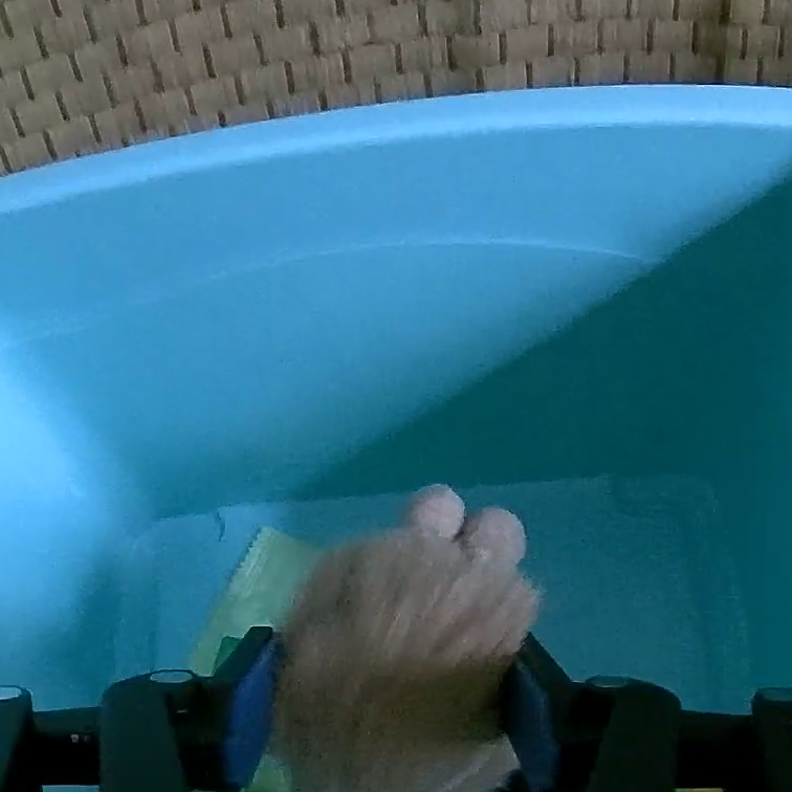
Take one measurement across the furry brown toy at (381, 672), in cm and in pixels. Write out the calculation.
True span ≈ 3.7 cm
Edges: (285, 659), (498, 688)
Apparent span = sqrt((498 - 285)^2 + (688 - 659)^2) = 215 px
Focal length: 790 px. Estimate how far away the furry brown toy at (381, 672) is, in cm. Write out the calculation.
Distance from the camera = focal length * true span / apparent span = 790 * 3.7 / 215 = 13.6 cm
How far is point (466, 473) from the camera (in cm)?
26.8
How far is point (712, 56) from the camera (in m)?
0.226
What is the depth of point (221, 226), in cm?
16.8
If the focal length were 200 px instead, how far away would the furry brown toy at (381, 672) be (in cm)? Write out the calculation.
Distance from the camera = focal length * true span / apparent span = 200 * 3.7 / 215 = 3.4 cm
